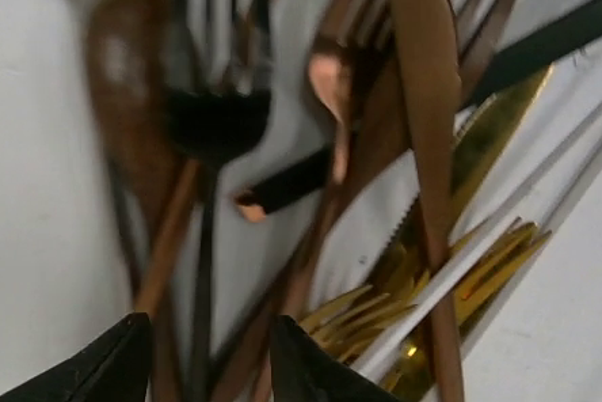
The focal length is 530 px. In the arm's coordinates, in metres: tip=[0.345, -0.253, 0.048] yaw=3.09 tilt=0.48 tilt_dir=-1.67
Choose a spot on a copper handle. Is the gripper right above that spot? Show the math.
Copper handle: pixel (170, 245)
Where the gripper would land: (206, 280)
Gap right in the picture ≈ -0.011 m
Gap up in the picture ≈ 0.014 m
Picture right, in the arm's axes = (cos(yaw), sin(yaw)) = (cos(3.09), sin(3.09)) = (-0.999, 0.052)
Picture up, in the arm's axes = (-sin(yaw), cos(yaw)) = (-0.052, -0.999)
Move = gap right × picture right + gap up × picture up = -0.011 × (-0.999, 0.052) + 0.014 × (-0.052, -0.999) = (0.010, -0.015) m
New position = tip + move = (0.345, -0.253) + (0.010, -0.015) = (0.355, -0.268) m
Distance to move = √(0.010² + (-0.015)²) = 0.018 m
Lined up (within 0.02 m)? 0.018 < 0.02, so yes
